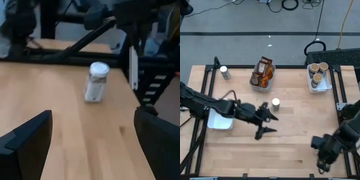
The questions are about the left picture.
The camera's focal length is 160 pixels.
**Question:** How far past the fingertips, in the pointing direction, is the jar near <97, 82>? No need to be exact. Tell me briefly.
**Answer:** The approach-axis offset between the TCP and the jar near <97, 82> is 28 cm.

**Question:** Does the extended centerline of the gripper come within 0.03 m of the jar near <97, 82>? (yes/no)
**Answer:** no

